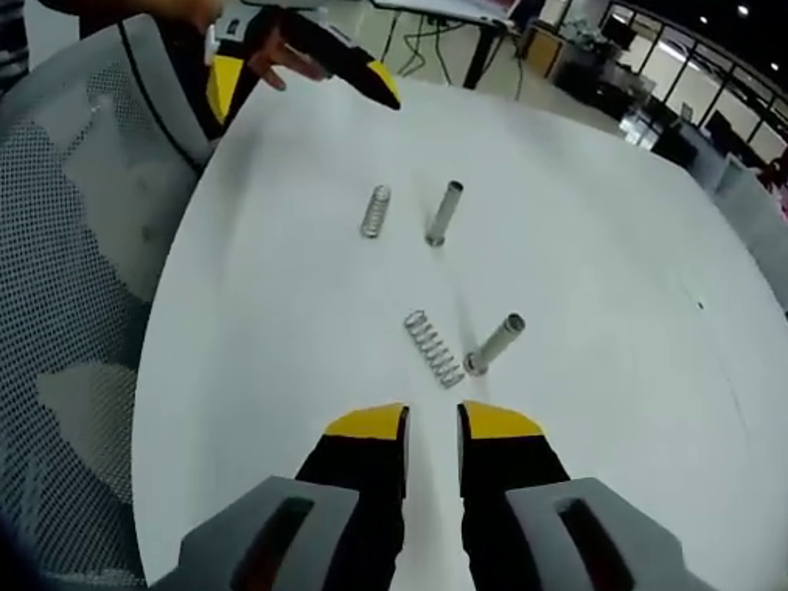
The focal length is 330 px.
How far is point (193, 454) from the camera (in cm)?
12.2
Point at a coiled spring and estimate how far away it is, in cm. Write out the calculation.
Pixel: (437, 356)
Edge pixels: (412, 314), (455, 383)
Apparent size = sqrt((455 - 412)^2 + (383 - 314)^2) = 81 px
Physical size ≈ 5.3 cm
Depth = focal length * physical size / apparent size = 330 * 5.3 / 81 = 21.6 cm
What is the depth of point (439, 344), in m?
0.21
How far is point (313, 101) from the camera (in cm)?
39.5
